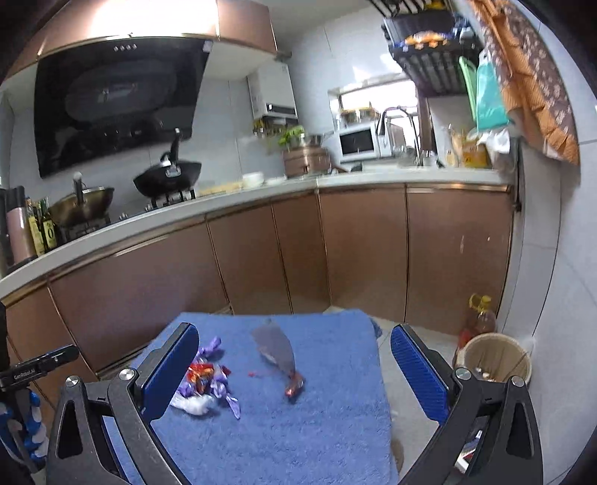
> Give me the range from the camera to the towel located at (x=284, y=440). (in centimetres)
26.4 centimeters.
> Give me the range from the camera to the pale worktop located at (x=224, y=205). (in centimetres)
74.7 centimeters.
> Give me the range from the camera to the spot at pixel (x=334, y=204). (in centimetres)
106.7 centimeters.
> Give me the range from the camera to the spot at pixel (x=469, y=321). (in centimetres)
69.1 centimeters.
